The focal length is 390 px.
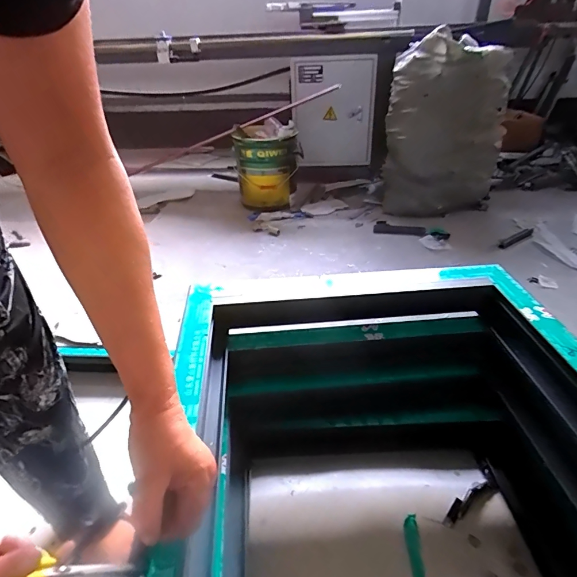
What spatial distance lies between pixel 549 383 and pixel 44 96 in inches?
25.85

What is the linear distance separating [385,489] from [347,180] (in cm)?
167.2

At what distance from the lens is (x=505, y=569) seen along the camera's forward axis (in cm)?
60.4

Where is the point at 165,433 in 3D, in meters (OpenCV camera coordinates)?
(-0.104, 0.123, 0.333)

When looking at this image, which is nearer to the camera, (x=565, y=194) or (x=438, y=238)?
(x=438, y=238)

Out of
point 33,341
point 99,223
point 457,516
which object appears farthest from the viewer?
point 457,516

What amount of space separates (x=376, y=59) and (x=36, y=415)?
6.474 feet

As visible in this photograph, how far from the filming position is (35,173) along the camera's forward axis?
304mm

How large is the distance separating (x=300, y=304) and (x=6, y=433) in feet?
1.50

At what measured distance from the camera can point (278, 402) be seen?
2.240 ft

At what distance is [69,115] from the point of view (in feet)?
0.90

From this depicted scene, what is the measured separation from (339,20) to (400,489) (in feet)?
6.48

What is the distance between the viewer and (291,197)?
187.2 cm

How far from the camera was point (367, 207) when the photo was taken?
1.88 m

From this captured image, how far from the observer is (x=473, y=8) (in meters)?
2.11

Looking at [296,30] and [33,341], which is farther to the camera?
[296,30]

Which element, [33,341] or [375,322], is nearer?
[33,341]

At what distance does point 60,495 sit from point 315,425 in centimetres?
39.6

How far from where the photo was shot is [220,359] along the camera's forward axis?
2.084ft

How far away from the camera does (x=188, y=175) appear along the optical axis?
93.70 inches

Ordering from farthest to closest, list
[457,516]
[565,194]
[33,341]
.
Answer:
[565,194] → [457,516] → [33,341]

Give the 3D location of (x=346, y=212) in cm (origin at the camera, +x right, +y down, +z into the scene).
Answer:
(27.1, -35.1, 183.1)

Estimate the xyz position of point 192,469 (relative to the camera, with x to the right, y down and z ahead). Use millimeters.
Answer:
(-81, 153, 334)
